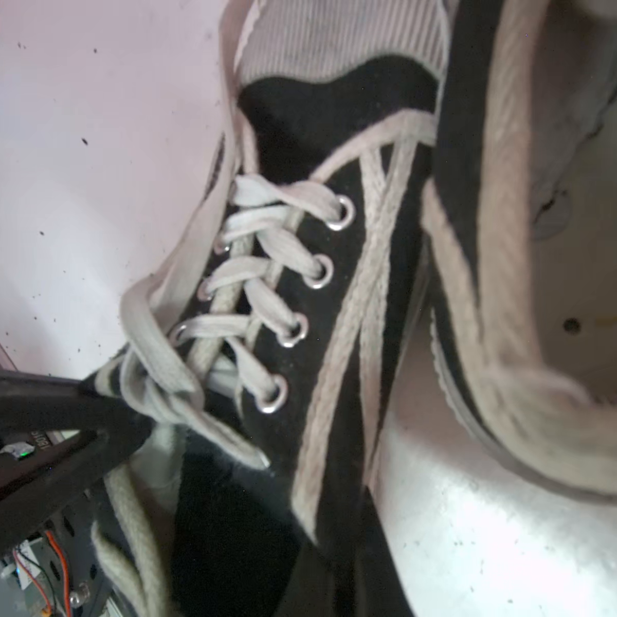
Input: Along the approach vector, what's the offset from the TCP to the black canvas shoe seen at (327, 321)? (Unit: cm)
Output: approximately 1.2 centimeters
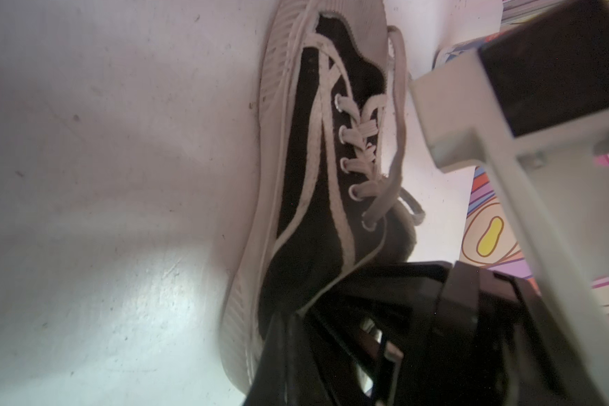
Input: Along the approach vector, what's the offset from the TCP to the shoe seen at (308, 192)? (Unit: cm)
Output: approximately 4.0 centimeters
